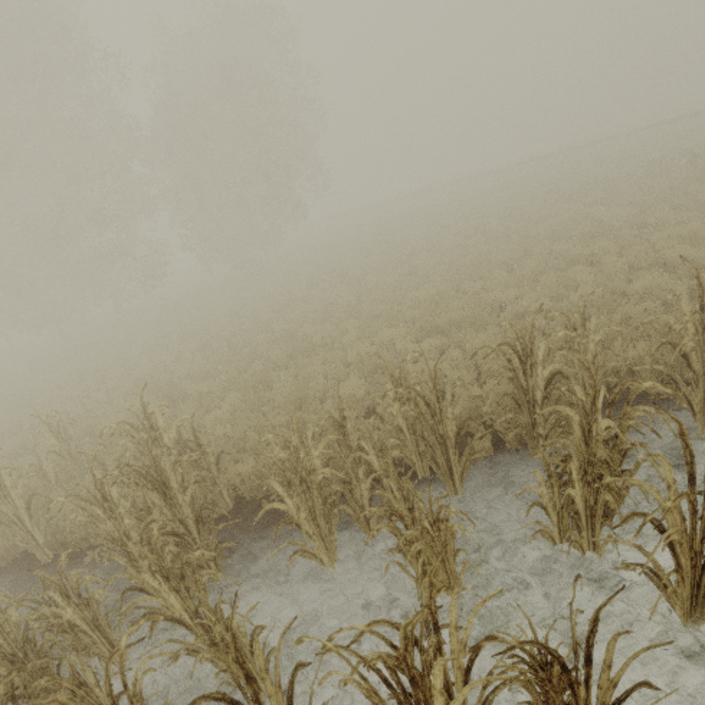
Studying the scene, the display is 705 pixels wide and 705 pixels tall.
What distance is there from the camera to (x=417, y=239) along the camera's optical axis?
822 inches

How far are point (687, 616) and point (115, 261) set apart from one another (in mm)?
27774

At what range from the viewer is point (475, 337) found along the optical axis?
8.95 metres

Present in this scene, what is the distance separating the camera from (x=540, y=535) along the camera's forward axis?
15.4ft

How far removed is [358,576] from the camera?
489 centimetres

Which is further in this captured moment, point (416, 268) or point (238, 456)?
point (416, 268)

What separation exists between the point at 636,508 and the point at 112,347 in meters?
20.8

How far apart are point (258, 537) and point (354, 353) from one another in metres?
4.46

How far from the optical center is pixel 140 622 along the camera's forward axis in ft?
9.83

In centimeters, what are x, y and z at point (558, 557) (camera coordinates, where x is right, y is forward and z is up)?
(202, 442, -202)

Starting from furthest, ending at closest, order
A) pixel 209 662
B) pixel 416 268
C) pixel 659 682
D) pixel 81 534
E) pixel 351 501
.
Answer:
pixel 416 268 > pixel 81 534 > pixel 351 501 > pixel 209 662 > pixel 659 682

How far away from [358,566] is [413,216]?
29.4m

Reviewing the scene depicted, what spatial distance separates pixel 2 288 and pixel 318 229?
28.5m

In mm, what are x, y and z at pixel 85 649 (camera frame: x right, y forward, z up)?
(-2700, 4499, -3009)

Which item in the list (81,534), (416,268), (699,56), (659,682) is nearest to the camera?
(659,682)

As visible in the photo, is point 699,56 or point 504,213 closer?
point 504,213

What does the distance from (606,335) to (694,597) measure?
4.46 meters

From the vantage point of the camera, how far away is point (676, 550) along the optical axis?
129 inches

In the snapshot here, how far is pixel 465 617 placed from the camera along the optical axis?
413 cm

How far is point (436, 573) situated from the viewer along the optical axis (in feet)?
13.3

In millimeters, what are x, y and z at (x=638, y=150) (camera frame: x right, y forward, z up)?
(15492, 25615, 10902)

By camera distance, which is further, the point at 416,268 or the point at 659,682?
the point at 416,268

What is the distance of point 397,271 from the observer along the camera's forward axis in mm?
16753
